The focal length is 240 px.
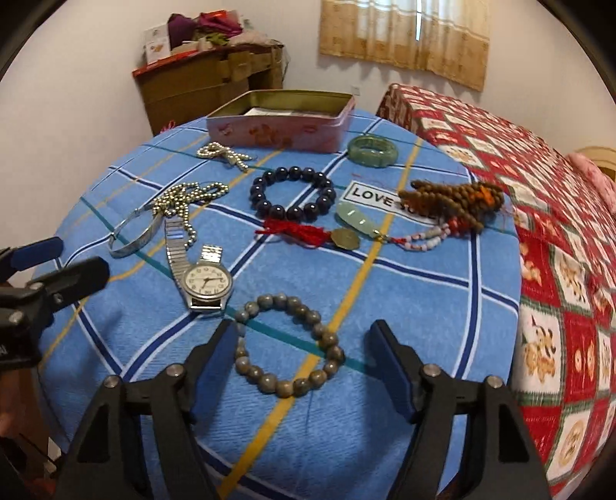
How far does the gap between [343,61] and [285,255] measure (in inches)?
86.66

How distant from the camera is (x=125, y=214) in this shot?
209mm

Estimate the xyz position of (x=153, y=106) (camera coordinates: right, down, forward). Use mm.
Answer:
(-881, -933, 969)

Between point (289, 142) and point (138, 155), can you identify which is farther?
point (138, 155)

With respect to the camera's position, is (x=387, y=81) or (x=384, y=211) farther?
(x=387, y=81)

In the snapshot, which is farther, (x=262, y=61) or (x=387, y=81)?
(x=387, y=81)

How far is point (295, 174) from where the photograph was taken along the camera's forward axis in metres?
0.228

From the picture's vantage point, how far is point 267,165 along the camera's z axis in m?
0.252

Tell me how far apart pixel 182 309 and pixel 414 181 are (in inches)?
8.61

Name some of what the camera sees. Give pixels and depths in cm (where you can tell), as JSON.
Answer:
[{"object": "grey bead bracelet", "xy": [289, 346]}, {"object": "wristwatch", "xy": [206, 283], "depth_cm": 14.2}, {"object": "blue checked cloth", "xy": [424, 308], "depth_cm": 12.6}, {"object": "red patterned cover", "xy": [558, 231]}]

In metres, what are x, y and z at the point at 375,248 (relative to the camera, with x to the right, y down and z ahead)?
(0.055, -0.010, 0.168)

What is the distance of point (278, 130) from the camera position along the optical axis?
266 millimetres

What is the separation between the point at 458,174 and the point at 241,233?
0.246m

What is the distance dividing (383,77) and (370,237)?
218.4cm

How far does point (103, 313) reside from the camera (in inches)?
4.83

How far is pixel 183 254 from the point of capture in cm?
16.3

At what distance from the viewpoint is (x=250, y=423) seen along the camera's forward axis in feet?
0.292

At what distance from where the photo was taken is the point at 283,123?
0.256 metres
